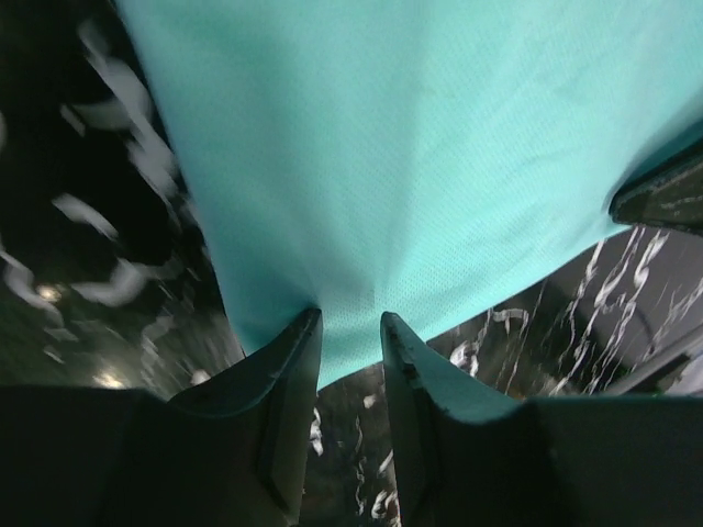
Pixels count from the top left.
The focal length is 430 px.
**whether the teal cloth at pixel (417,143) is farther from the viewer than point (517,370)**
no

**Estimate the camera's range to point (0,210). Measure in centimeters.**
8.9

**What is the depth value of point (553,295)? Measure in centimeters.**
24.8

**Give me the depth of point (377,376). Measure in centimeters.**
19.8

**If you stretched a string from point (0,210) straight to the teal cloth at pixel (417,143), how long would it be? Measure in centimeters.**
10.6

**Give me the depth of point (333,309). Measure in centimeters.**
14.9

